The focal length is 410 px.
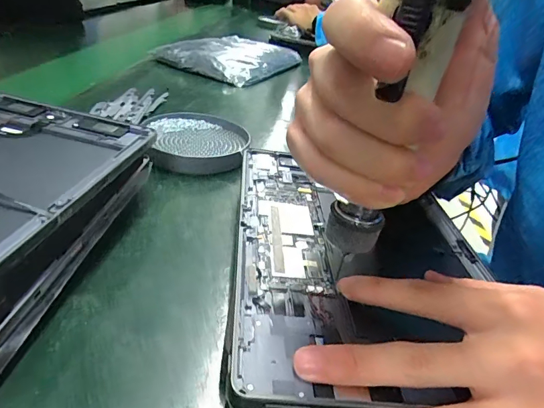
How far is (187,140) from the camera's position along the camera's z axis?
17.27 inches

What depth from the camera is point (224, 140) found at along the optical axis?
44.7cm

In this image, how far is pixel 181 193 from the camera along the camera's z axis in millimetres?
363

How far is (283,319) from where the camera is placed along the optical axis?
0.215 m

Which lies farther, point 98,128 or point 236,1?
point 236,1

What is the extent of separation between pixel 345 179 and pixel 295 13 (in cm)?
92.8

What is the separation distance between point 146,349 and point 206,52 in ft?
1.924

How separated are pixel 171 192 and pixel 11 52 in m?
0.644

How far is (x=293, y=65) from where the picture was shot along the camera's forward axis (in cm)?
82.3

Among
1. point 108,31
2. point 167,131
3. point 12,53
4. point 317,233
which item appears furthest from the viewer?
point 108,31

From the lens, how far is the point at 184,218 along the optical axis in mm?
331

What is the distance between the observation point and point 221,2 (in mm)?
1515

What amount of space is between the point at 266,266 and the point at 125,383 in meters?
0.098

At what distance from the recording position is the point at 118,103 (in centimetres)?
49.8

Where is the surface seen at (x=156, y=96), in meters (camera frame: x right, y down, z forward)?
(-0.157, -0.146, 0.556)

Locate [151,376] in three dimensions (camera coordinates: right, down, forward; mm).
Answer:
(-62, 89, 211)

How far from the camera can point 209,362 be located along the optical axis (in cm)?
22.1

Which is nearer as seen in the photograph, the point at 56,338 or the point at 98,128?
the point at 56,338

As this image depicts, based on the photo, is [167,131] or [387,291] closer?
[387,291]

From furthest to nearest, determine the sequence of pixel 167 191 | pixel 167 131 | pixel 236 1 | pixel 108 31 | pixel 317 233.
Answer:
pixel 236 1, pixel 108 31, pixel 167 131, pixel 167 191, pixel 317 233

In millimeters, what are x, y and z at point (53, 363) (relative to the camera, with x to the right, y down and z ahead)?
(-108, 79, 203)

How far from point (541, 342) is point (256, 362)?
0.122m
